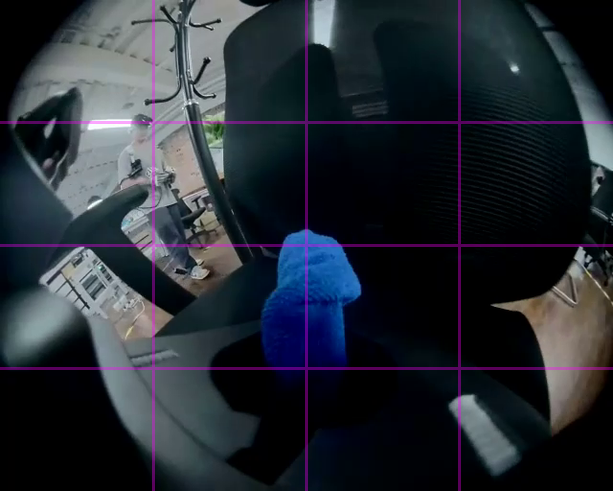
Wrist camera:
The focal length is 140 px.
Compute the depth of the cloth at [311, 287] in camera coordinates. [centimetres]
7
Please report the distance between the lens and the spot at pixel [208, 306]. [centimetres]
20
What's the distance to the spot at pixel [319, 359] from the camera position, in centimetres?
6
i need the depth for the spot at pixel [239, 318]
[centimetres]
17
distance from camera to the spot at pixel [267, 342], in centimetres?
6
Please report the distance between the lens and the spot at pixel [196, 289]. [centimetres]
107
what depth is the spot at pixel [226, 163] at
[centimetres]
19
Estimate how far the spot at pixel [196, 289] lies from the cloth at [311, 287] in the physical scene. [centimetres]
146
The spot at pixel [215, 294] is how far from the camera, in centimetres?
22
